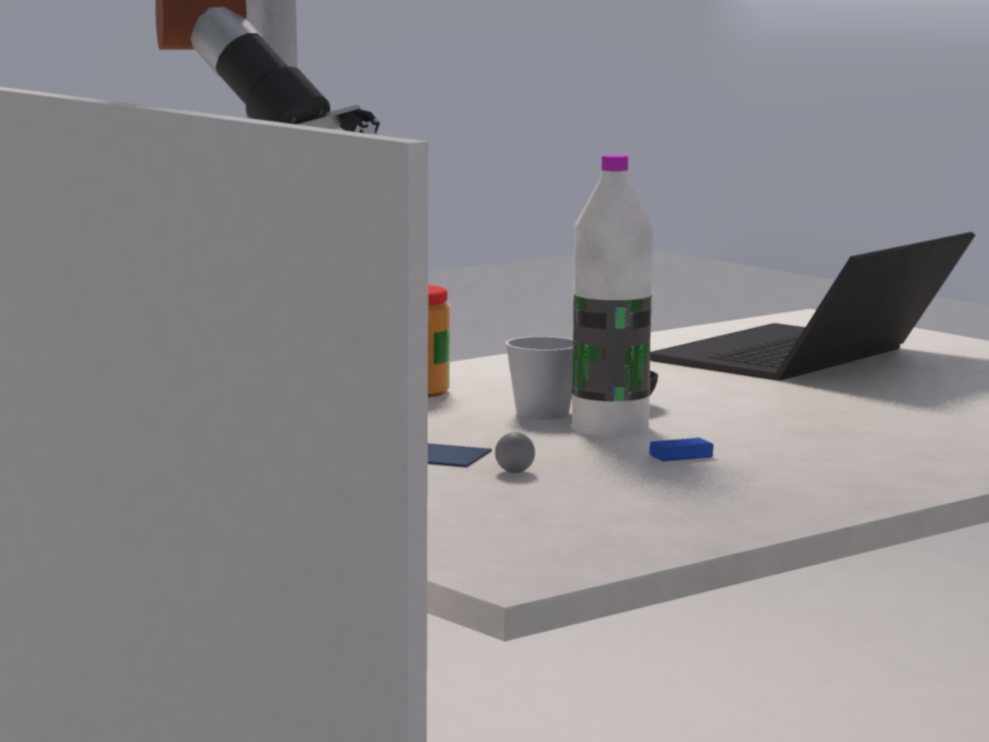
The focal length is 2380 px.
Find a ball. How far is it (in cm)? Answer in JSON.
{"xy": [514, 452], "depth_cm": 246.9}
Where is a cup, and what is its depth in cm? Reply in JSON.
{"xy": [541, 376], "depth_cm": 273.5}
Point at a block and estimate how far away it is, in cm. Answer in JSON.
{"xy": [681, 449], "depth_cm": 255.3}
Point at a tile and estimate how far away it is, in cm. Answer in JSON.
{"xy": [455, 454], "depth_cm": 255.9}
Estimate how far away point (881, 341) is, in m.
3.151
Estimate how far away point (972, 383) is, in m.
2.981
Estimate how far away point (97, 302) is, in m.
2.251
